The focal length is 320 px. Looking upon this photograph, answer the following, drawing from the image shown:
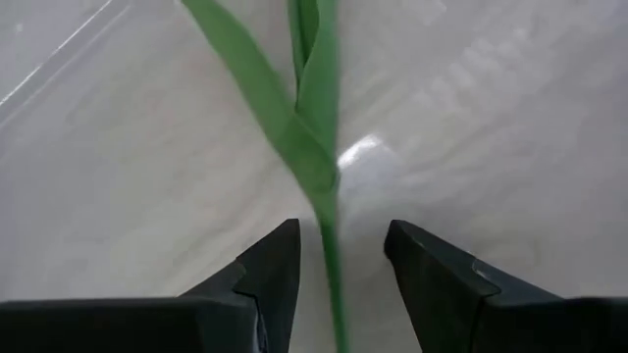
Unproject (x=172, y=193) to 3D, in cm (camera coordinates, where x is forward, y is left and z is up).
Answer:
(12.6, 5.8, -0.6)

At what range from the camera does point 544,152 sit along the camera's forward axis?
0.358 feet

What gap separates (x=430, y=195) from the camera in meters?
0.11

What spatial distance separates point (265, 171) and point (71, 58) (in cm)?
10.5

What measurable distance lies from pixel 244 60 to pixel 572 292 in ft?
0.48

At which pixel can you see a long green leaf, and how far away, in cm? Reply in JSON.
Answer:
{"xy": [265, 88], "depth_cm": 12.6}

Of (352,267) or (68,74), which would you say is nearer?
(352,267)

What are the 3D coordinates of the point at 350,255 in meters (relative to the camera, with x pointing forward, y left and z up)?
(0.116, -0.012, -0.028)

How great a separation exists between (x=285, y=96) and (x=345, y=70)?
26 millimetres

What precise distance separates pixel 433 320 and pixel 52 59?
0.601ft

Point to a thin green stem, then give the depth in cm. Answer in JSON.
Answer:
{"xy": [332, 279], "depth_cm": 11.5}

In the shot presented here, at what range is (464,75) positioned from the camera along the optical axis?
116 millimetres

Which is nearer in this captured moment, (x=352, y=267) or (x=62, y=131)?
(x=352, y=267)

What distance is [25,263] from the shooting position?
0.13 metres

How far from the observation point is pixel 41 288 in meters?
0.13

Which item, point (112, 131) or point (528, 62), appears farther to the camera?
point (112, 131)

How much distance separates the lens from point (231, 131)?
126 millimetres

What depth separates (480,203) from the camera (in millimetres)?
110

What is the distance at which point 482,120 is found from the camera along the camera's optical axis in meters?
0.11
